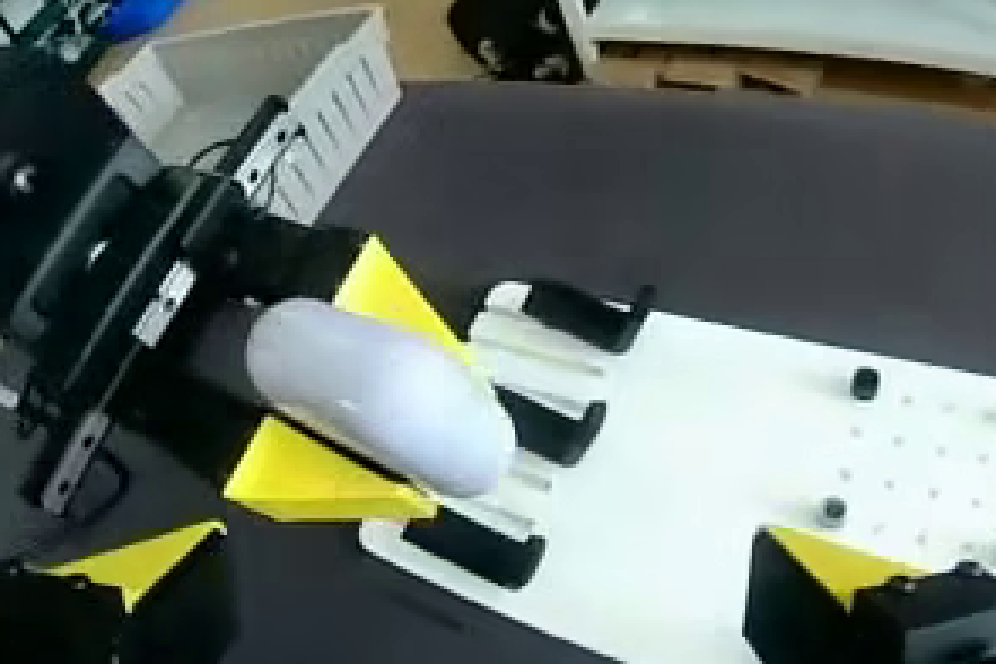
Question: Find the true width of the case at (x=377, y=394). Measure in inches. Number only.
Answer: 1.0

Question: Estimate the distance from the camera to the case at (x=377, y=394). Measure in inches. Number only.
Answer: 4.9

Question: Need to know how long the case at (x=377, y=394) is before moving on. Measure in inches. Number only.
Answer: 2.3

